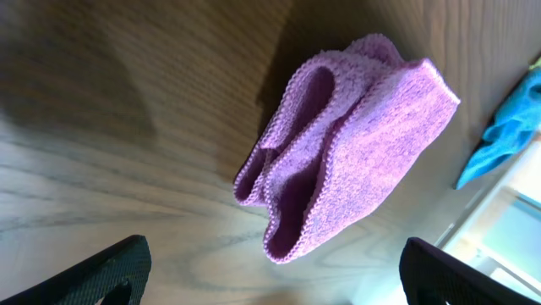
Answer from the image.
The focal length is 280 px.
**Which is the closer of the two, pixel x=297, y=222 or pixel x=484, y=130?**
pixel x=297, y=222

**What's the difference between how far pixel x=144, y=136 is and how far pixel x=428, y=252 is from the camera (millimetres)?**
around 35 millimeters

**Seen from the camera, which is farther off, pixel x=113, y=121 or pixel x=289, y=141?**
pixel x=289, y=141

**camera to pixel x=451, y=88 distance pls
Measure in millimetres.**
around 283 millimeters

**Compute the norm of the vector from pixel x=144, y=136 to pixel x=451, y=88. Measure in millimetres.**
around 299 millimeters

